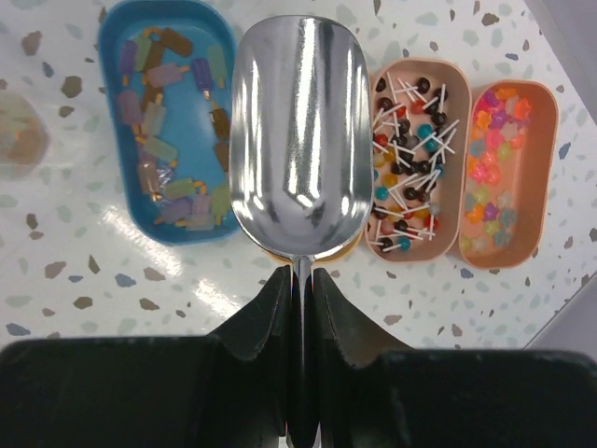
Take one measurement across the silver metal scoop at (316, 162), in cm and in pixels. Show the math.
Real size ≈ 5.4 cm
Opposite edges: (229, 162), (370, 162)
Size in pixels = 370 - 229 = 141 px
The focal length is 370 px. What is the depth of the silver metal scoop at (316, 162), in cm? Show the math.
Distance = focal length × real size / size in pixels = 370 × 5.4 / 141 = 14.2 cm
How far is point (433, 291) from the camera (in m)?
0.427
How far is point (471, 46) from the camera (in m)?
0.376
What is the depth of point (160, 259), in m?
0.349
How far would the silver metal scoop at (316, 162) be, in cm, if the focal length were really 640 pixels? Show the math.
Distance = focal length × real size / size in pixels = 640 × 5.4 / 141 = 24.5 cm
